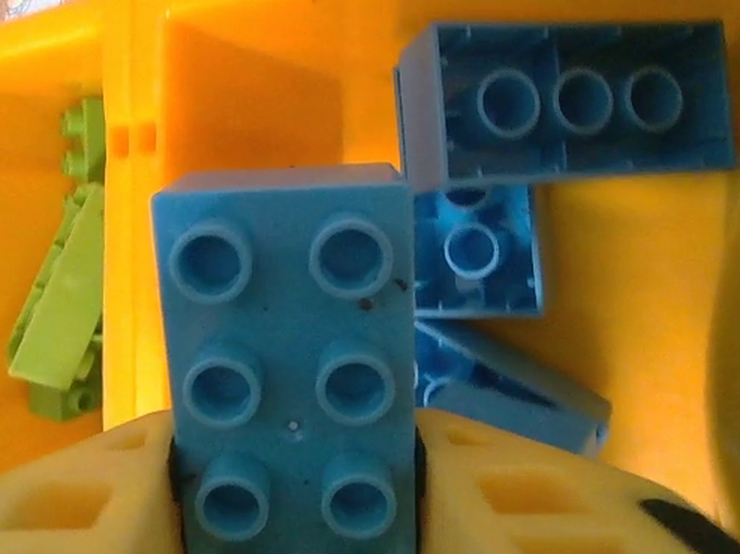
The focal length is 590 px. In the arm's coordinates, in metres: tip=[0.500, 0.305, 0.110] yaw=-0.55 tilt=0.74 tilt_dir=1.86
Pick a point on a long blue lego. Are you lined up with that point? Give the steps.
Long blue lego: at (477, 237)
Where the gripper would land, going straight down: (297, 437)
Gap right in the picture ≈ 0.010 m
Gap up in the picture ≈ 0.031 m
Picture right, in the arm's axes = (cos(yaw), sin(yaw)) = (cos(-0.55), sin(-0.55)) = (0.853, -0.523)
Picture up, in the arm's axes = (-sin(yaw), cos(yaw)) = (0.523, 0.853)
Move = gap right × picture right + gap up × picture up = 0.010 × (0.853, -0.523) + 0.031 × (0.523, 0.853) = (0.025, 0.021) m
New position = tip + move = (0.500, 0.305) + (0.025, 0.021) = (0.525, 0.326) m
Distance to move = √(0.025² + 0.021²) = 0.033 m
Lined up (within 0.02 m)? 0.033 ≥ 0.02, so no
